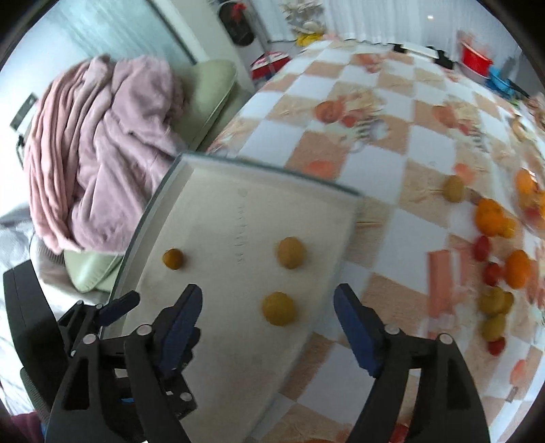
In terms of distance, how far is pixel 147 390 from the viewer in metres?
0.042

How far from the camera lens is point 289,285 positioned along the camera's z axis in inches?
6.75

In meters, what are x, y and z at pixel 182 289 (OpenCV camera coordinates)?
(-0.089, 0.059, 0.200)

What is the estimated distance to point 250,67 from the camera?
1.104 m

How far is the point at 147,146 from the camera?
16.08 inches

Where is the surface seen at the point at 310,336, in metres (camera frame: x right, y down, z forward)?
(0.036, 0.086, 0.155)

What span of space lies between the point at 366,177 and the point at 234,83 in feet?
2.206

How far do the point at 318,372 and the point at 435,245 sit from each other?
0.490 feet

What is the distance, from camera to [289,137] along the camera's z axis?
23.5cm

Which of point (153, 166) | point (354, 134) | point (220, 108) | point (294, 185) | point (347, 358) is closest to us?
point (347, 358)

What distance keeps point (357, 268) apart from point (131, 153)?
524 mm

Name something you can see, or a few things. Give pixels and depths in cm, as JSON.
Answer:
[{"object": "dull yellow fruit", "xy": [278, 308], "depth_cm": 14.8}, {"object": "checkered tablecloth", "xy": [392, 143], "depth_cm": 19.0}]

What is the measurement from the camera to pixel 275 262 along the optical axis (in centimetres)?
18.2

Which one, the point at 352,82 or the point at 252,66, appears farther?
the point at 252,66

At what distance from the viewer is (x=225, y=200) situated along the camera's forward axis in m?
0.221

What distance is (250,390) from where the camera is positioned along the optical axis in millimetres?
148

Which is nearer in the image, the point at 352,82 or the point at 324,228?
the point at 324,228

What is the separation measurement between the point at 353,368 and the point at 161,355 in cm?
14.6
